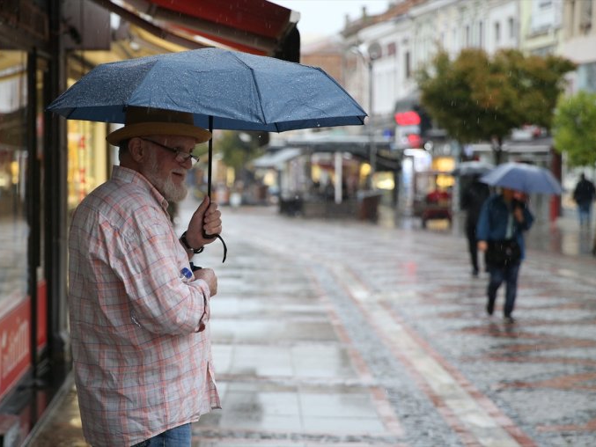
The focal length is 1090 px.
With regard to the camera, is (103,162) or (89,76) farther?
(103,162)

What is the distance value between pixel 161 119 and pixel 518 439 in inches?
161

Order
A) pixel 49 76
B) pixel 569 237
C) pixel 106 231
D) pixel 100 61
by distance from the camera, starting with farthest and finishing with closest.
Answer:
pixel 569 237 → pixel 100 61 → pixel 49 76 → pixel 106 231

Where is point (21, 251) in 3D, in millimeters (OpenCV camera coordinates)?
(-2045, 205, 8066)

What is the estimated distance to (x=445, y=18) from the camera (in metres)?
53.7

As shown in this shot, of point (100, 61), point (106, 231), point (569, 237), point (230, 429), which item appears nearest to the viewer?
point (106, 231)

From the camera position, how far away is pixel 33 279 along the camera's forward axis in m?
8.08

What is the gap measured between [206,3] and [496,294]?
7.29m

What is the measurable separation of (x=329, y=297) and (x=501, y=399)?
6.60 meters

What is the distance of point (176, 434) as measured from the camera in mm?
3650

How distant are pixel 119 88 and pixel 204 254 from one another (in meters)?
18.8

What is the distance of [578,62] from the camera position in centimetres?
3754

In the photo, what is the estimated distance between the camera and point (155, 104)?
11.2 ft

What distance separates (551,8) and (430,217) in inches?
486

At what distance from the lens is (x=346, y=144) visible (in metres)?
42.0

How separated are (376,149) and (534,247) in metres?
21.5

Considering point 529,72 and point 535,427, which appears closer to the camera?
point 535,427

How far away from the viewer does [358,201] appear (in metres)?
39.2

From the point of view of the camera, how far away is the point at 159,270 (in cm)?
342

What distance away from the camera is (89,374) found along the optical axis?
3581mm

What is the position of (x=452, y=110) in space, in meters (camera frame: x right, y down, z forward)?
(4.77, -3.50, 33.61)

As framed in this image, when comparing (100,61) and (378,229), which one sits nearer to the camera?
(100,61)

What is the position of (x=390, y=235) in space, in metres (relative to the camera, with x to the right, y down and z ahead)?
(2.51, 0.32, 29.51)
